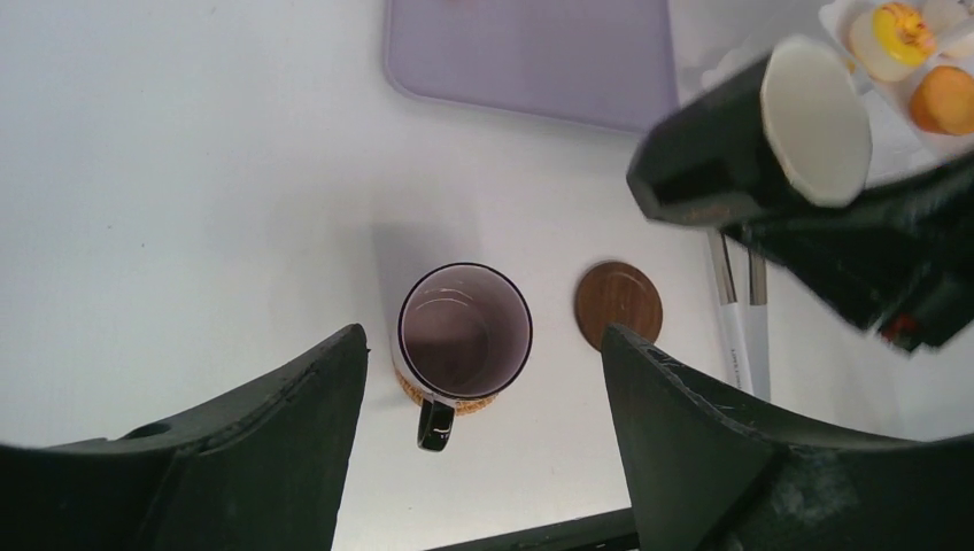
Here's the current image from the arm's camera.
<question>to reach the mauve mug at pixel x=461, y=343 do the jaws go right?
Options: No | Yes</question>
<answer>No</answer>
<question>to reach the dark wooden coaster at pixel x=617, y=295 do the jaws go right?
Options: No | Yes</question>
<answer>Yes</answer>
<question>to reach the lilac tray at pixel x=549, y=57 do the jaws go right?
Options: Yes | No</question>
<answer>Yes</answer>
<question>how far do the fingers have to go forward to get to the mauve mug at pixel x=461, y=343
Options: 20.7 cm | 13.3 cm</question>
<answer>13.3 cm</answer>
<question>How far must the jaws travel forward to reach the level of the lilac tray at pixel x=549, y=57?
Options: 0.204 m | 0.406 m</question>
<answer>0.406 m</answer>
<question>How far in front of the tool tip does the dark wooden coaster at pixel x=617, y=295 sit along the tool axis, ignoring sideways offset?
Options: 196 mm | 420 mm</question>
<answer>196 mm</answer>
